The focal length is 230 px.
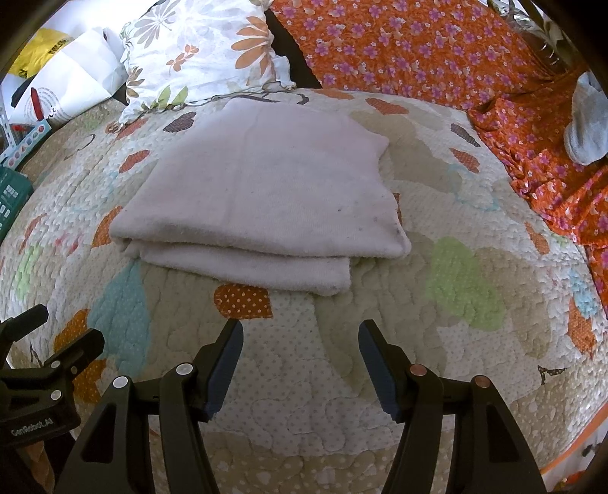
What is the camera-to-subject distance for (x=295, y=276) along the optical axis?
5.84 inches

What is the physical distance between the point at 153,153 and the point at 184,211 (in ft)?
0.833

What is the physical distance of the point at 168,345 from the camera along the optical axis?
131mm

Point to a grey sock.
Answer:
[587,125]

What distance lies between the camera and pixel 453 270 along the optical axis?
0.171 meters

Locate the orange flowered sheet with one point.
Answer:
(418, 49)

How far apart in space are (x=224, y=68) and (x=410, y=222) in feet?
1.526

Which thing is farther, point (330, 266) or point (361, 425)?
point (330, 266)

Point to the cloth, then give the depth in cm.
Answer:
(262,190), 16.4 cm

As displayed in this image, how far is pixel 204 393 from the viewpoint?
6.3 cm

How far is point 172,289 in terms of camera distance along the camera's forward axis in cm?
15.5

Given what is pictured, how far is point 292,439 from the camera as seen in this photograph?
0.104m

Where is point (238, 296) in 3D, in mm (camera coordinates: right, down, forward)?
(-42, 24, 153)

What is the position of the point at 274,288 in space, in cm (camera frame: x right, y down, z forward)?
(-1.7, 1.8, 15.2)

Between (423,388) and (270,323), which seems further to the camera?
(270,323)

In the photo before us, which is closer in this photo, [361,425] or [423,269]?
[361,425]

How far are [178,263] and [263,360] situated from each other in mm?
94

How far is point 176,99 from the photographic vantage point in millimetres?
371

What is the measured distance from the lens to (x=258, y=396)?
4.62 inches

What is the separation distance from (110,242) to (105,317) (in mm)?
90
